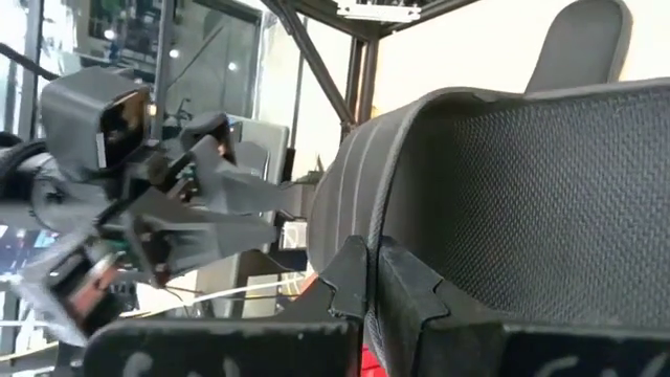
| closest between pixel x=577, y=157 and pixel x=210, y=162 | Pixel x=577, y=157 |
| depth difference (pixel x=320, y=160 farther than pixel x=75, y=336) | 71 centimeters |
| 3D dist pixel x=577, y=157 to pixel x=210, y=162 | 23 centimeters |
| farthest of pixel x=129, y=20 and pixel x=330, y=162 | Pixel x=129, y=20 |
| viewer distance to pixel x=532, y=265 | 15 centimeters |
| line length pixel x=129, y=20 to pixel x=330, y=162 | 331 centimeters |
